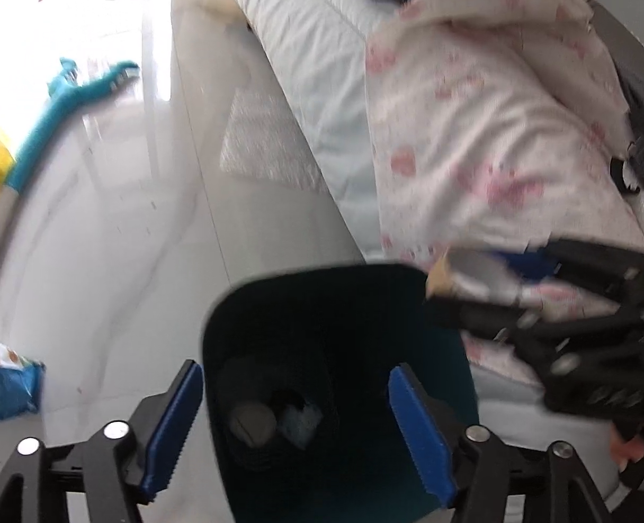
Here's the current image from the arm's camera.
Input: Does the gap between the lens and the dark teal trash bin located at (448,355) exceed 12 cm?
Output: yes
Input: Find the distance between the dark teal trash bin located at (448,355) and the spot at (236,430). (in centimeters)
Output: 29.9
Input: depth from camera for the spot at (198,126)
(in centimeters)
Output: 63.5
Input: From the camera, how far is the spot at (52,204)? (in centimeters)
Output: 45.0
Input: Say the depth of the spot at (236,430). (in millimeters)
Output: 395
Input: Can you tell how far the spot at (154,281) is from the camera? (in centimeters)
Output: 47.3
